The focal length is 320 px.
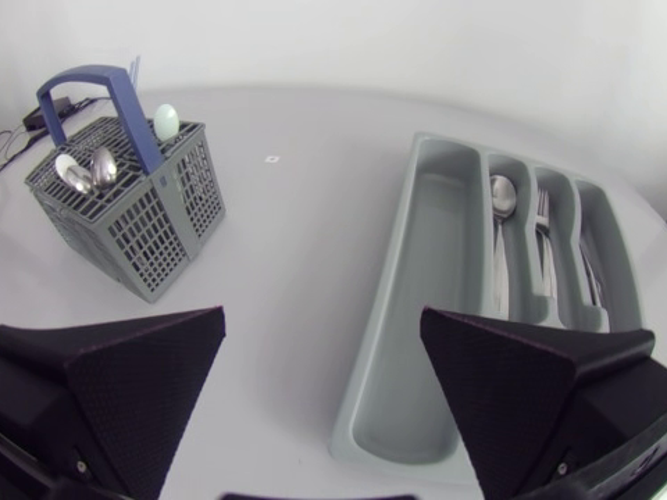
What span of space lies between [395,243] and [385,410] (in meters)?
0.14

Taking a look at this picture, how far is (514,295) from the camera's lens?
0.27 meters

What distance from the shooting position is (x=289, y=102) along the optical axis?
558mm

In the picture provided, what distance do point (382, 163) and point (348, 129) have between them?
10.4cm

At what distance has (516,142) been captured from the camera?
470mm

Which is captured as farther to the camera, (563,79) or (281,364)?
(563,79)

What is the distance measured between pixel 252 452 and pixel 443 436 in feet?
0.46

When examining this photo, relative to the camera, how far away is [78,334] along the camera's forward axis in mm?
47

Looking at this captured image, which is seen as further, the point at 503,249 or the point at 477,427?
the point at 503,249

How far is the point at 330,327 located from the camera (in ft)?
0.88

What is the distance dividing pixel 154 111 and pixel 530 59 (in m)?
0.80

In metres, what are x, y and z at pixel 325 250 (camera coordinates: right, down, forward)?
(-0.008, 0.001, 0.321)

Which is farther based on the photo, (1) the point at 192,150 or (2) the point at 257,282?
(2) the point at 257,282

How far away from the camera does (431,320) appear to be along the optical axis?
0.313 feet

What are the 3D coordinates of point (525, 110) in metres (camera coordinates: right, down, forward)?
(0.398, -0.280, 0.515)

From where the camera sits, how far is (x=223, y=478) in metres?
0.18

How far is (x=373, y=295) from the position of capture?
0.29 metres
